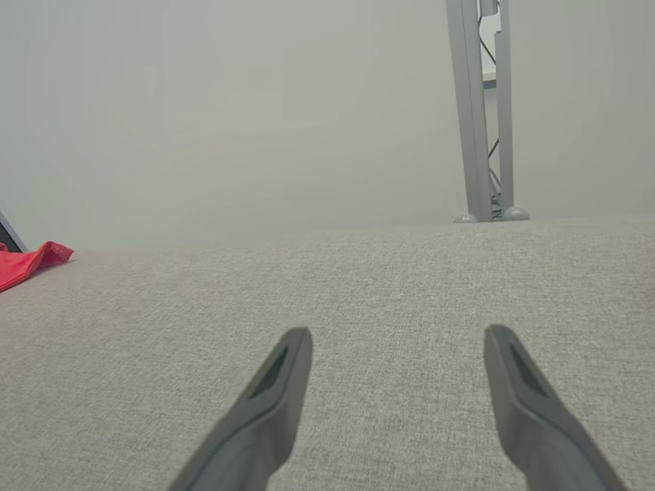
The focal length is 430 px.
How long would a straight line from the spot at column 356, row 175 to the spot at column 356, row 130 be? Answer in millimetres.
~70 mm

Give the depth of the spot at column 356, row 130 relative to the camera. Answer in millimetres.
~634 mm

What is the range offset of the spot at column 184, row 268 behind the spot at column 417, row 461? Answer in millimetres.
~236 mm

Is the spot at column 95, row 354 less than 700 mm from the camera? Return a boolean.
true

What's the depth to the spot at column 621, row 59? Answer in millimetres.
~471 mm

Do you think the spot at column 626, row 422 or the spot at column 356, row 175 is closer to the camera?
the spot at column 626, row 422

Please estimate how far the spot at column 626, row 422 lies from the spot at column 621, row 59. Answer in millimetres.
~498 mm

